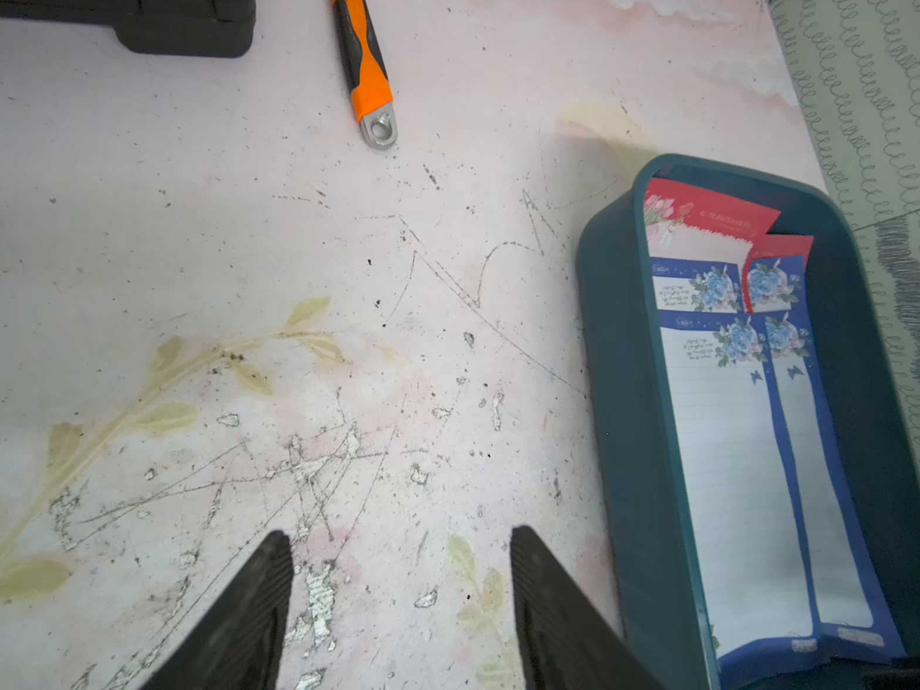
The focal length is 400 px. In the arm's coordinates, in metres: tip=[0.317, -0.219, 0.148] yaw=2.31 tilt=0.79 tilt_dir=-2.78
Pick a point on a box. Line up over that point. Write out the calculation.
Box: at (633, 412)
Spot straight below the gripper: (317, 487)
Offset right in the image ~ 0.188 m
Offset up in the image ~ 0.037 m
Image right, in the arm's axes = (cos(yaw), sin(yaw)) = (cos(2.31), sin(2.31)) = (-0.674, 0.739)
Image up, in the arm's axes = (-sin(yaw), cos(yaw)) = (-0.739, -0.674)
Move = offset right * image right + offset up * image up = 0.188 * (-0.674, 0.739) + 0.037 * (-0.739, -0.674) = (-0.154, 0.114) m
New position = tip + move = (0.317, -0.219) + (-0.154, 0.114) = (0.163, -0.105) m
Length of the move = sqrt((-0.154)**2 + 0.114**2) = 0.192 m
Lined up to begin with (within 0.02 m)? 0.192 >= 0.02, so no
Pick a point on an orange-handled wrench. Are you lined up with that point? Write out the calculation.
Orange-handled wrench: at (365, 63)
Spot straight below the gripper: (317, 487)
Offset right in the image ~ 0.016 m
Offset up in the image ~ 0.246 m
Image right, in the arm's axes = (cos(yaw), sin(yaw)) = (cos(2.31), sin(2.31)) = (-0.674, 0.739)
Image up, in the arm's axes = (-sin(yaw), cos(yaw)) = (-0.739, -0.674)
Move = offset right * image right + offset up * image up = 0.016 * (-0.674, 0.739) + 0.246 * (-0.739, -0.674) = (-0.193, -0.154) m
New position = tip + move = (0.317, -0.219) + (-0.193, -0.154) = (0.124, -0.373) m
Length of the move = sqrt((-0.193)**2 + (-0.154)**2) = 0.247 m
Lined up (within 0.02 m)? 0.247 >= 0.02, so no
